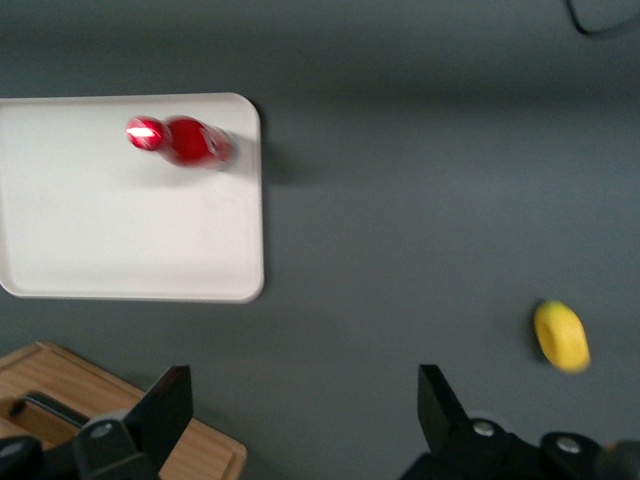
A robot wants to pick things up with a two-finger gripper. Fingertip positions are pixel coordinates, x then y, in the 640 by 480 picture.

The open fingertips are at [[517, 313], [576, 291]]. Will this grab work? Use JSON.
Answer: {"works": false, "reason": "slips"}

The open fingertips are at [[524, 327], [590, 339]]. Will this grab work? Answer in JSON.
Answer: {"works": true}

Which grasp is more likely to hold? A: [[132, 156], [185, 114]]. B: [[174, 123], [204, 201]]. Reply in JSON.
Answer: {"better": "A", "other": "slips"}

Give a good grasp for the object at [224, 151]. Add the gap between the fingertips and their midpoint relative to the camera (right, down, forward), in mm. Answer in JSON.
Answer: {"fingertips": [[157, 175], [178, 106]], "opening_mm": 70, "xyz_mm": [-152, -97, 374]}

